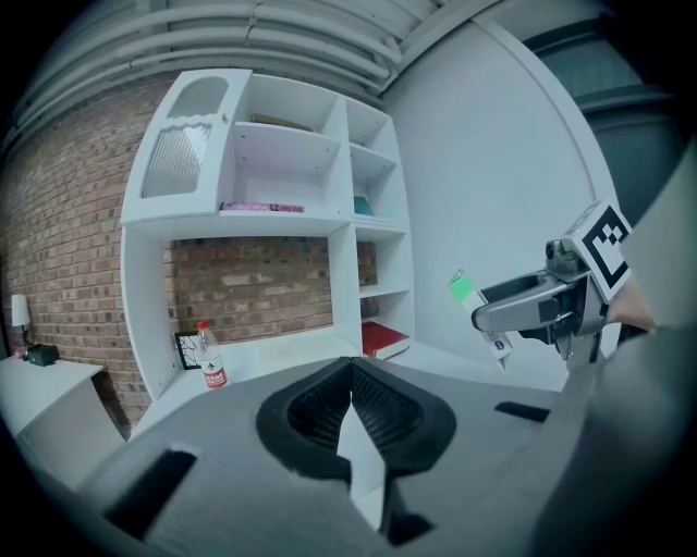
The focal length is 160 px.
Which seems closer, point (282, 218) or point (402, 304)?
point (282, 218)

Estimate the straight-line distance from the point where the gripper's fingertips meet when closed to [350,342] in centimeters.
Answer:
52.8

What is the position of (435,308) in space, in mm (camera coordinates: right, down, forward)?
(534, 192, 936)

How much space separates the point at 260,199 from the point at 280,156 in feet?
0.653

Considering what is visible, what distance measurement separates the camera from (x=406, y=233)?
0.675 metres

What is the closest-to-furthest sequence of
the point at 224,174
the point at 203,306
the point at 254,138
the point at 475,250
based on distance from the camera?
the point at 224,174, the point at 254,138, the point at 203,306, the point at 475,250

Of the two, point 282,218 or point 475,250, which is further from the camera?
point 475,250

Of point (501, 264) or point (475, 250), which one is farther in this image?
point (475, 250)

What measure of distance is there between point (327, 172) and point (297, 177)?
0.144 m

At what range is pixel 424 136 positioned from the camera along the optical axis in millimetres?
834

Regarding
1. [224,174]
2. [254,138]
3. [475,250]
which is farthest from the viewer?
[475,250]

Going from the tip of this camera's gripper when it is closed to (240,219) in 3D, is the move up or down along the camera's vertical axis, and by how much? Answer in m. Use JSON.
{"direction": "up", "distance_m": 0.220}

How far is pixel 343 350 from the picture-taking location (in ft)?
1.743

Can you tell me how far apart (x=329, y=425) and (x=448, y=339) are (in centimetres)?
102.3

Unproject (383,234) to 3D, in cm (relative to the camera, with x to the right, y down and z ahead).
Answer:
(15.1, -18.3, 68.0)

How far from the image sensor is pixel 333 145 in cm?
53.2

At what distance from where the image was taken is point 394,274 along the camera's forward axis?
758 millimetres

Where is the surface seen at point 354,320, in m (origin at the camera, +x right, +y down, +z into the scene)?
(0.022, 0.153, 0.571)

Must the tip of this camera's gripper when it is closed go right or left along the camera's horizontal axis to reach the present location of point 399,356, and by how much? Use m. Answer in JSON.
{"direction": "right", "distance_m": 0.187}

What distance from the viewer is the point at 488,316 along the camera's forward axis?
12.6 centimetres

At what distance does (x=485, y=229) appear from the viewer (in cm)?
64.1

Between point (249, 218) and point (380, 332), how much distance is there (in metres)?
0.645

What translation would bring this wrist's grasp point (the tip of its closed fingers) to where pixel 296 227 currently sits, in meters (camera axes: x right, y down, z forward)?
(-0.192, -0.231, 0.452)

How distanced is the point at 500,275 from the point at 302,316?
954 mm

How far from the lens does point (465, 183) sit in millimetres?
685

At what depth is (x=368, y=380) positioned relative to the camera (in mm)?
81

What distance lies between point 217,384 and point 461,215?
48.07 inches
